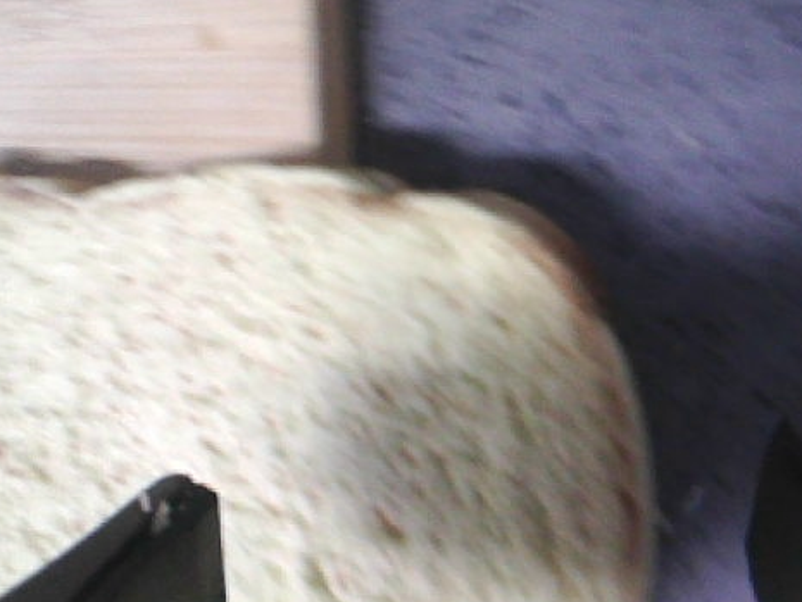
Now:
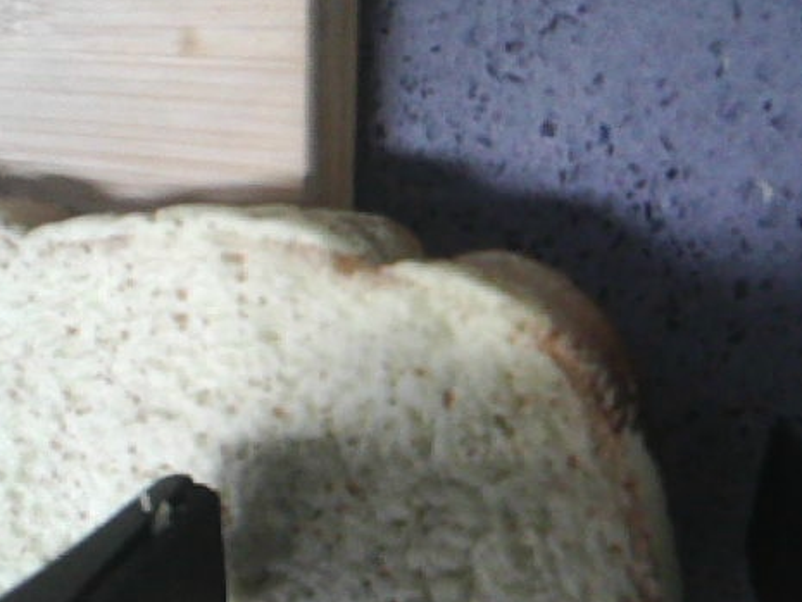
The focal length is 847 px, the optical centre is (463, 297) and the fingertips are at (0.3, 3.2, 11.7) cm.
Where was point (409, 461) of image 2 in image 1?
[425, 361]
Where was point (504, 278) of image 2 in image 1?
[492, 206]
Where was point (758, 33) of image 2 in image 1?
[668, 16]
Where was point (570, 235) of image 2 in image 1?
[539, 191]
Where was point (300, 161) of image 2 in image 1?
[310, 132]
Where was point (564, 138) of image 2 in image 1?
[525, 109]
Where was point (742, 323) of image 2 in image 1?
[678, 250]
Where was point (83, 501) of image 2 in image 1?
[139, 428]
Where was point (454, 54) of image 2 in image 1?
[427, 44]
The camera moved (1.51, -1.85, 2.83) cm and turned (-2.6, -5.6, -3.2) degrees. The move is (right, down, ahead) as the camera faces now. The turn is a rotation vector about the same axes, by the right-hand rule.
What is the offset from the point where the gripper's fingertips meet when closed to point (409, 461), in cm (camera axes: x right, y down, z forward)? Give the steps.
Match in image 1: (425, 361)
Lens distortion: small
With the camera's turn undone = (425, 361) rotated by (2.6, 5.6, 3.2) degrees = (505, 323)
Parallax in y = 323 - 461 = -138 px
Pixels from centre = 323 - 297 = 26 px
Depth = (focal length × move down - pixels from centre × move ahead) / parallax = (847 × (-1.85) - 26 × 2.83) / (-138) = (-1566.95 - 73.58) / (-138) = -1640.53 / (-138) = 11.9 cm
Right of the camera = (x - centre x) × depth / focal length = (409 - 463) × 11.9 / 847 = -0.8 cm
Down from the camera = (y - centre y) × depth / focal length = (461 - 297) × 11.9 / 847 = 2.3 cm
Offset = (right, down, depth) - fingertips = (-0.8, 2.3, 11.9) - (0.3, 3.2, 11.7) = (-1.1, -0.9, 0.2) cm
Between the fingers? maybe
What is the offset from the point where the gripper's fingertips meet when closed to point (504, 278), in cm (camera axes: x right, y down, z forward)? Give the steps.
Match in image 1: (492, 206)
Lens distortion: small
With the camera's turn undone = (492, 206) rotated by (2.6, 5.6, 3.2) degrees = (582, 170)
Parallax in y = 170 - 278 = -108 px
Pixels from centre = 170 - 297 = -127 px
Depth = (focal length × move down - pixels from centre × move ahead) / parallax = (847 × (-1.85) - (-127) × 2.83) / (-108) = (-1566.95 - (-359.41)) / (-108) = -1207.54 / (-108) = 11.2 cm
Right of the camera = (x - centre x) × depth / focal length = (504 - 463) × 11.2 / 847 = 0.5 cm
Down from the camera = (y - centre y) × depth / focal length = (278 - 297) × 11.2 / 847 = -0.3 cm
Offset = (right, down, depth) - fingertips = (0.5, -0.3, 11.2) - (0.3, 3.2, 11.7) = (0.2, -3.5, -0.5) cm
Between the fingers? no
